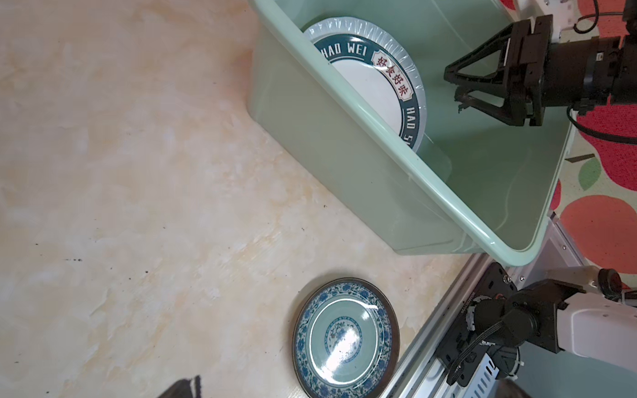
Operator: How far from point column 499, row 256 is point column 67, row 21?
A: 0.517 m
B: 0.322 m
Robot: A
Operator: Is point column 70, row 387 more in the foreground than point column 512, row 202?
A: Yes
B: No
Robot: A
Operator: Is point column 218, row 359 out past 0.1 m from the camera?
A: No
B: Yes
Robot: B
